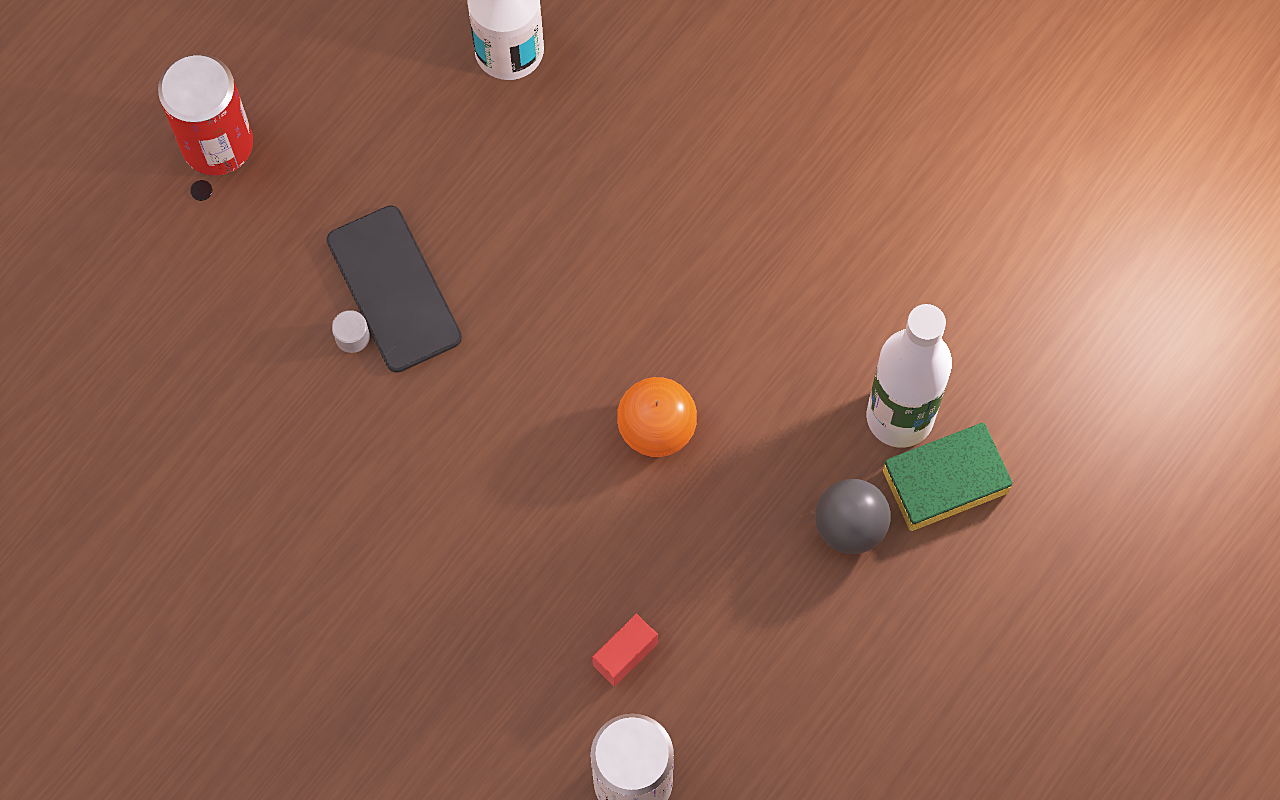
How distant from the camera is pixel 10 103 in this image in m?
2.36

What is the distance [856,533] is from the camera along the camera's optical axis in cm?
216.7

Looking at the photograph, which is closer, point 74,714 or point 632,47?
point 74,714

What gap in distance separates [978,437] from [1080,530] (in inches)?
4.71

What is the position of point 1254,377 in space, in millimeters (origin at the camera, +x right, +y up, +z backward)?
(543, 20, -2270)

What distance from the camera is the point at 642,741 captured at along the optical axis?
6.702 feet

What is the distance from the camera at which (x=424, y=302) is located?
2.29 m

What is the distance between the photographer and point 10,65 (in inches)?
93.54

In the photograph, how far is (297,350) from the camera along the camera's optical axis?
228.3 cm

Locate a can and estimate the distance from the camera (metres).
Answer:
(632, 759), 2.038 metres

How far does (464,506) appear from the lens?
223.5cm

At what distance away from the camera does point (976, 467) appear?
2215mm

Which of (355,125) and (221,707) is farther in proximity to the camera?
(355,125)

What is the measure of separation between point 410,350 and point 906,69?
0.53 m

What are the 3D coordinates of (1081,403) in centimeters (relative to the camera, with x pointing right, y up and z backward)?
(38.9, -0.3, -226.3)

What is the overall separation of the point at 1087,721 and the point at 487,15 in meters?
0.80

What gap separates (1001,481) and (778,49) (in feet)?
1.53
